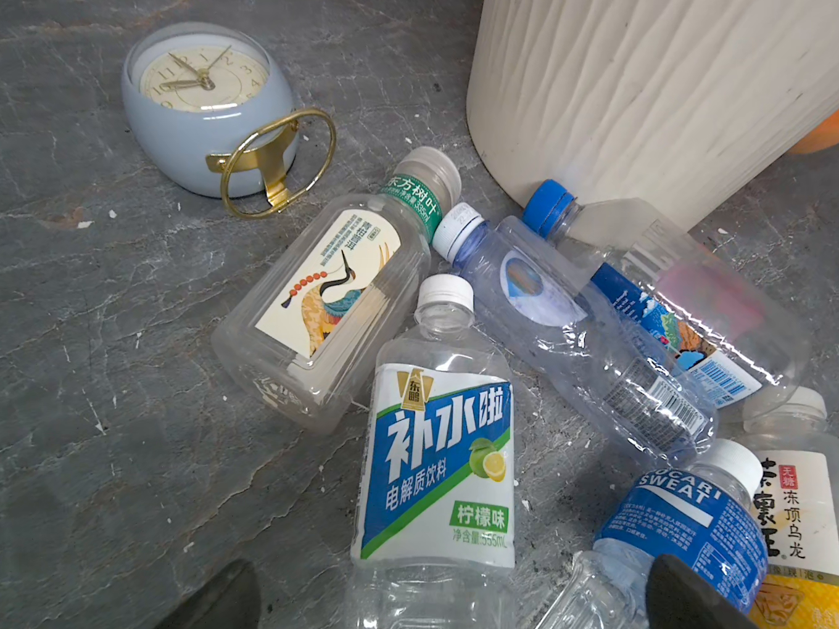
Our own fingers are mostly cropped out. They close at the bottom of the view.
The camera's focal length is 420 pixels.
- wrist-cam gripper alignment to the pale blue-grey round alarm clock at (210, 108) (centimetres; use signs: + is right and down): -12.5, -9.6
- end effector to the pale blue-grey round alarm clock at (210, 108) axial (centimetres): 18.6
